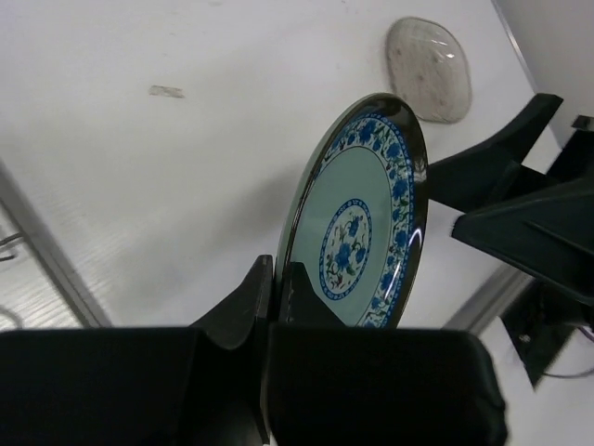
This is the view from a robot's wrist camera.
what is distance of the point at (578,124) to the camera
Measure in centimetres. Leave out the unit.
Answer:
24.6
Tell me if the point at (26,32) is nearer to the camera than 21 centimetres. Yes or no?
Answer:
no
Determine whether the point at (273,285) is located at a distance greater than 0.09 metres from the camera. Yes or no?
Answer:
yes
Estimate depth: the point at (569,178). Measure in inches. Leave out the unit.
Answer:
9.5
